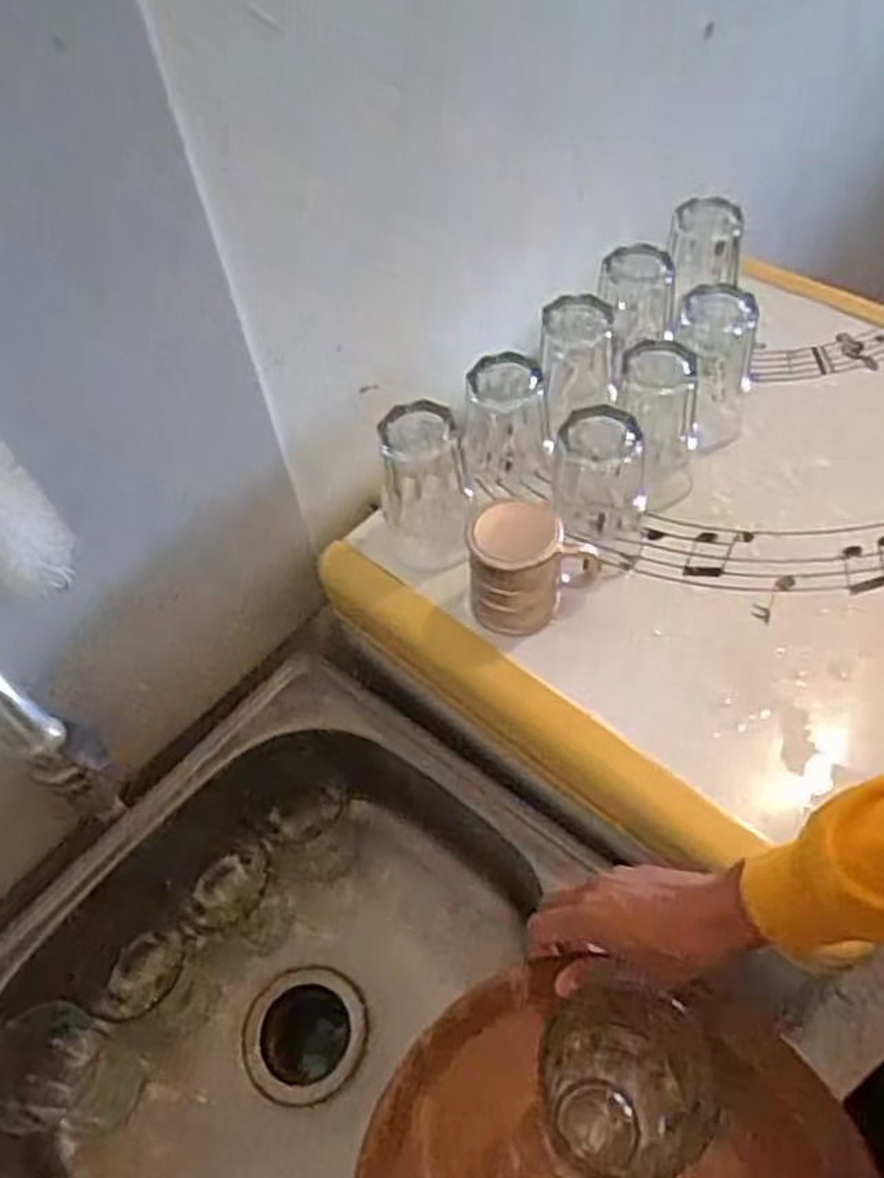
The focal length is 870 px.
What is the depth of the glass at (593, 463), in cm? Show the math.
Edge pixels: (599, 405), (599, 539)
Actual span ≈ 11.1 cm
Apparent span = 539 − 405 = 134 px
Depth = focal length × actual span ÷ apparent span = 870 × 11.1 ÷ 134 = 72.1 cm
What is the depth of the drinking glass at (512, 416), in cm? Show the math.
Edge pixels: (506, 351), (506, 494)
Actual span ≈ 12.5 cm
Apparent span = 494 − 351 = 143 px
Depth = focal length × actual span ÷ apparent span = 870 × 12.5 ÷ 143 = 76.0 cm
